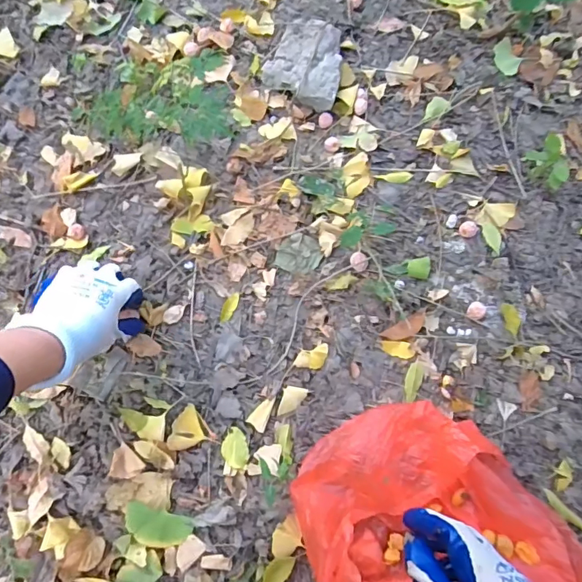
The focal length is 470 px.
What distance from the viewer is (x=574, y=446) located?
523 millimetres

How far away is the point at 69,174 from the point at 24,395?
29.9 centimetres

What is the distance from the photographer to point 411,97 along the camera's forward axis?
71.4cm

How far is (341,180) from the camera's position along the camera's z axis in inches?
25.64

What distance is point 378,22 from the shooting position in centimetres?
77.8

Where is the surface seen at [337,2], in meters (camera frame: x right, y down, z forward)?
(0.078, -0.479, 0.785)

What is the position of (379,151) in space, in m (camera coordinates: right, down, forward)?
(0.126, -0.198, 0.671)

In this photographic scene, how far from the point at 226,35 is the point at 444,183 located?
0.40 meters

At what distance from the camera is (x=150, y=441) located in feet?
1.69

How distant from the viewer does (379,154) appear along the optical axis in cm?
66.9

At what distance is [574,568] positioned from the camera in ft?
1.45

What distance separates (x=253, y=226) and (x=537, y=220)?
386 mm

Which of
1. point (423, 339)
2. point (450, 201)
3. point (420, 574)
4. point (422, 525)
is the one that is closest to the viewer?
point (420, 574)

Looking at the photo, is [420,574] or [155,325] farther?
[155,325]

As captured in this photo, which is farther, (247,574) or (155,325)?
(155,325)

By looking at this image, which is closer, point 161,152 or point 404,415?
point 404,415

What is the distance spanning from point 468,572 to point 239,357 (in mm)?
316

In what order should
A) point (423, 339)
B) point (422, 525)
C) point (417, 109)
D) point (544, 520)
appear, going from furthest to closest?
point (417, 109) → point (423, 339) → point (544, 520) → point (422, 525)

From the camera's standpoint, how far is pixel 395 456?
0.48 metres

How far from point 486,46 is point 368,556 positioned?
76.0cm

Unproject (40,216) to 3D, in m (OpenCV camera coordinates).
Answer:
(-0.327, -0.098, 0.618)

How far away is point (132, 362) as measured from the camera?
0.56m

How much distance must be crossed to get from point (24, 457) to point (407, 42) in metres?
0.80
